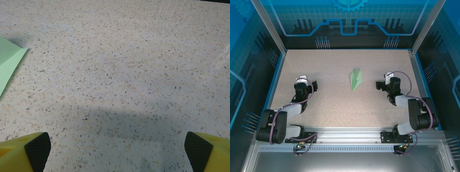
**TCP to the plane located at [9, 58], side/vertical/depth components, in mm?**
left: 169 millimetres, up: 16 millimetres, forward: 146 millimetres

